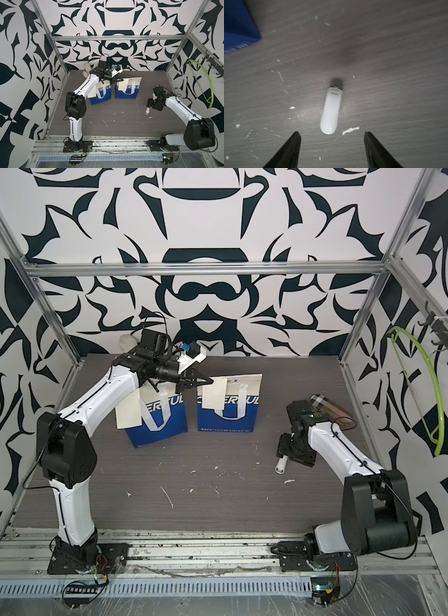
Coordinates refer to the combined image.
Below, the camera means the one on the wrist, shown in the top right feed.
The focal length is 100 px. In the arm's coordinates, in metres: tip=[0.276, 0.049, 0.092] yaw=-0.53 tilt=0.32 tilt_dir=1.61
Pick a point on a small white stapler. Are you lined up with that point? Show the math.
Small white stapler: at (331, 111)
Going straight down, the gripper lands at: (343, 103)
Offset right in the picture ≈ -0.014 m
Offset up in the picture ≈ 0.001 m
Picture right, in the arm's axes = (cos(yaw), sin(yaw)) = (cos(-0.53), sin(-0.53)) = (0.863, -0.506)
Picture up, in the arm's axes = (-sin(yaw), cos(yaw)) = (0.506, 0.863)
Move = offset right × picture right + offset up × picture up = -0.014 × (0.863, -0.506) + 0.001 × (0.506, 0.863) = (-0.012, 0.008) m
Goal = tip + move = (0.276, 0.049) + (-0.012, 0.008) = (0.264, 0.057) m
Distance to move = √((-0.012)² + 0.008²) = 0.014 m
Lined up (within 0.02 m)? 0.014 < 0.02, so yes
